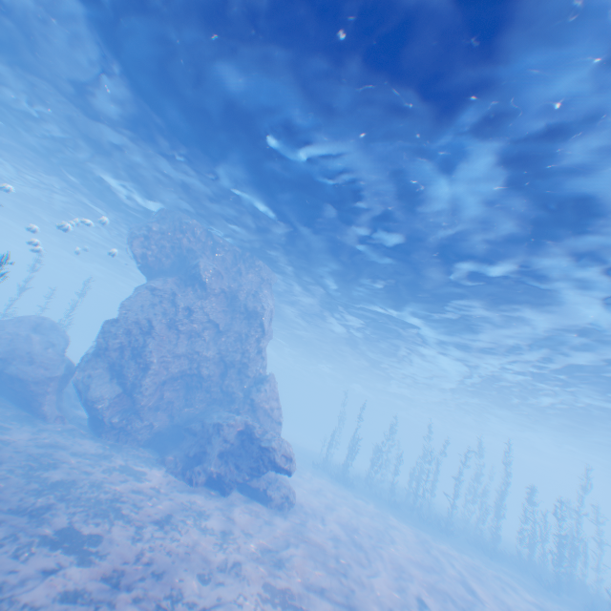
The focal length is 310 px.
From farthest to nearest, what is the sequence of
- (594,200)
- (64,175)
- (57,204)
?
(57,204), (64,175), (594,200)

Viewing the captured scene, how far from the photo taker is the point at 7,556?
19.9ft

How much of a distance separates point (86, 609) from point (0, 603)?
51.9 inches

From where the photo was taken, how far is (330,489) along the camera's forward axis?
23.2 meters

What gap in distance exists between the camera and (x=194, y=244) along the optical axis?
1953cm

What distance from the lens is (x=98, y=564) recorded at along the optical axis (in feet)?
22.1

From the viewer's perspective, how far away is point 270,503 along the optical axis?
1448 cm

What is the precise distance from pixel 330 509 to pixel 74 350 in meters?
45.6

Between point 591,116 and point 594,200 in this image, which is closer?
point 591,116

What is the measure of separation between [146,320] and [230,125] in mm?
10408

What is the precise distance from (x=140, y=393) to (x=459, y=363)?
23.5m

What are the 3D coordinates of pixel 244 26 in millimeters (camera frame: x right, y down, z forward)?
(-1550, -7141, 7812)

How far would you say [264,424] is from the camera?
18297 millimetres

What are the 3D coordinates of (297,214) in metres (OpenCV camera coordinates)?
(-0.39, -4.35, 14.58)

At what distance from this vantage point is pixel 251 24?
7.71 m

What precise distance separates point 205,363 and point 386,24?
53.3 ft

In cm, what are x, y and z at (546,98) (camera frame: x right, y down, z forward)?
(540, -463, 684)

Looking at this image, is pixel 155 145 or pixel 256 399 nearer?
pixel 155 145

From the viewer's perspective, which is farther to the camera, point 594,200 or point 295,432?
point 295,432

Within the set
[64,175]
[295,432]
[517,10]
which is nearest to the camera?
[517,10]

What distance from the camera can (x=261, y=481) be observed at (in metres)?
15.0

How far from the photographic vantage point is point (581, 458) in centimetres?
4366

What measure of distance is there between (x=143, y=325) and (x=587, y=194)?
59.8 ft
